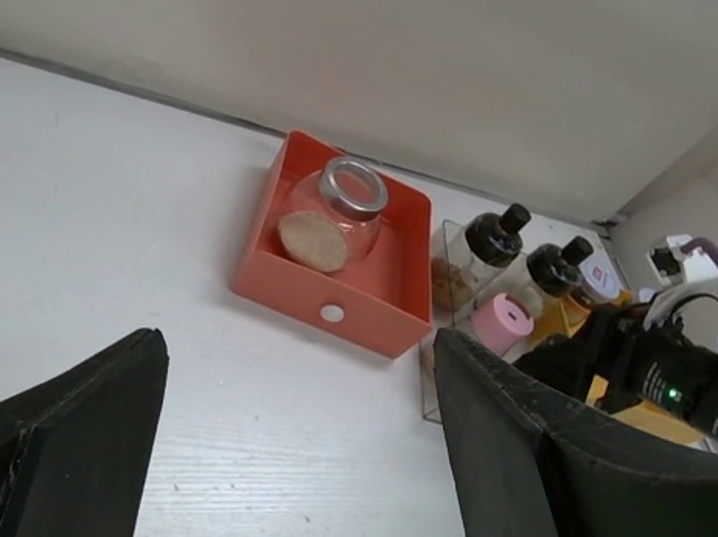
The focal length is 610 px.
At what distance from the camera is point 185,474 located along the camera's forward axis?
44.0 cm

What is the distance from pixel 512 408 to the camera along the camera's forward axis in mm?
93

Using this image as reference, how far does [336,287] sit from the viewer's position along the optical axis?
54.3cm

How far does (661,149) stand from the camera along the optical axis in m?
0.923

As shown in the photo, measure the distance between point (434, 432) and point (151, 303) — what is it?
0.948 feet

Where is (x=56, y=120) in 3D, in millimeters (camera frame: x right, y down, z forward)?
(-294, -144, 573)

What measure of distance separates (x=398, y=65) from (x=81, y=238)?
1.345 feet

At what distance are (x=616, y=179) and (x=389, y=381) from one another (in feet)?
1.891

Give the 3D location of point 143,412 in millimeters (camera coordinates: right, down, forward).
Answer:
(-46, 31, 126)

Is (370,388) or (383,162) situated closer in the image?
(370,388)

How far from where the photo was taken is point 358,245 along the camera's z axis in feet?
1.980

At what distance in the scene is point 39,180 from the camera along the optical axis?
0.524 meters

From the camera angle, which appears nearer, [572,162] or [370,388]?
[370,388]

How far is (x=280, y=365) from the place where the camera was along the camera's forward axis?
53.9 cm

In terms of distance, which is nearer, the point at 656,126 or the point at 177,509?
the point at 177,509

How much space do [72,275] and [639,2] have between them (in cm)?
67.1

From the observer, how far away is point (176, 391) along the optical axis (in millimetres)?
473
